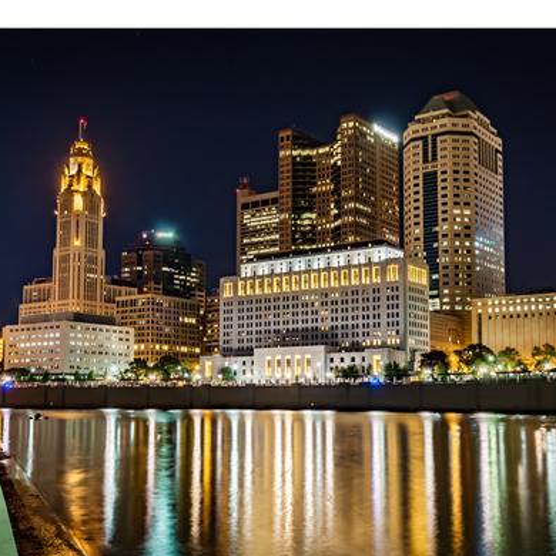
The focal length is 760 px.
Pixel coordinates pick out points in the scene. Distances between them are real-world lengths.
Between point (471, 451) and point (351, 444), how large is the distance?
832cm

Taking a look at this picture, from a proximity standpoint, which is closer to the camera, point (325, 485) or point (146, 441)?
point (325, 485)

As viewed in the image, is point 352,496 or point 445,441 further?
point 445,441

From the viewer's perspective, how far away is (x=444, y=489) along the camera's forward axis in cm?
2516

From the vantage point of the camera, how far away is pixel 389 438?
5040 cm

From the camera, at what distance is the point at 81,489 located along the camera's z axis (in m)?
25.7

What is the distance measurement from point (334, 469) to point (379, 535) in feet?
47.2

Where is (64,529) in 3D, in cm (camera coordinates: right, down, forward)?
(-515, 607, 1800)

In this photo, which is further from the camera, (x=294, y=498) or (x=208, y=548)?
(x=294, y=498)

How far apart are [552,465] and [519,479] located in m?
5.99

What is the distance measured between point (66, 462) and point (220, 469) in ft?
27.2

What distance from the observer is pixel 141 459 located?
118ft

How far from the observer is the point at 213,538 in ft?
55.7

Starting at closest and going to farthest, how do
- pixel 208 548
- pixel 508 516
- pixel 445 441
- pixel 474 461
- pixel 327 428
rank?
pixel 208 548 → pixel 508 516 → pixel 474 461 → pixel 445 441 → pixel 327 428

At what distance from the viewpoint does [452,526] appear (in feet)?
60.4

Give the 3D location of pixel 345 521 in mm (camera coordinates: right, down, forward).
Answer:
(1732, 6210, 19138)

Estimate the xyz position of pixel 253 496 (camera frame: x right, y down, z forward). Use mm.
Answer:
(-780, 6849, 23471)

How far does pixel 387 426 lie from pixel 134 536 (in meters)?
49.8

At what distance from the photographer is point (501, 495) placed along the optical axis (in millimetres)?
23932

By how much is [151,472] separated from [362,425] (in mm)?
39917

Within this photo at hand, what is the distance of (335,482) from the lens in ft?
89.8

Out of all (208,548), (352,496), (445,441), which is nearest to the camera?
(208,548)

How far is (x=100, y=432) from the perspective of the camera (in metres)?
58.0
